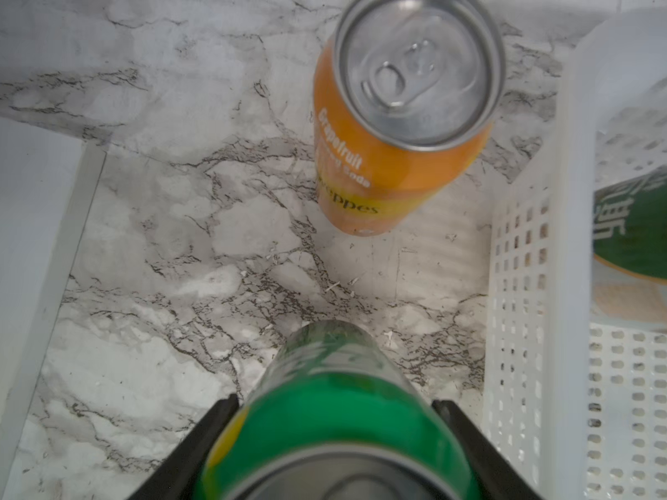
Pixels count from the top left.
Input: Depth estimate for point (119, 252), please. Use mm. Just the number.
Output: 185
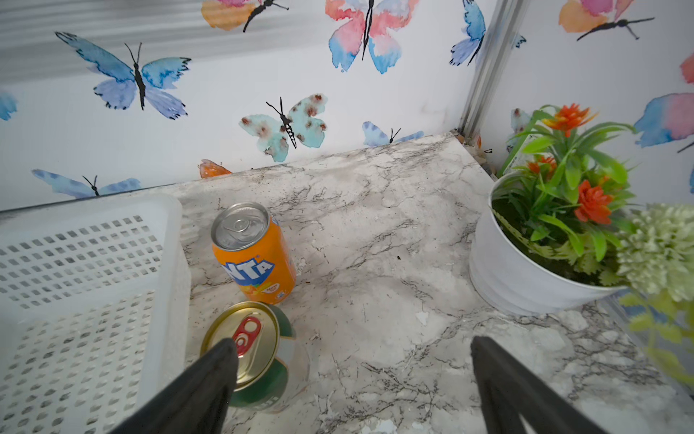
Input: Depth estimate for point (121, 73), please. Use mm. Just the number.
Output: 336
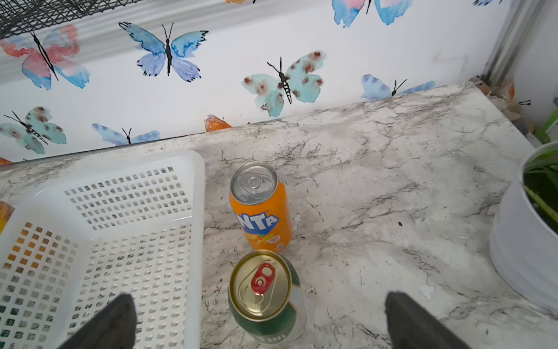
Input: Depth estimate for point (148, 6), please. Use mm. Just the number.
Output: 375
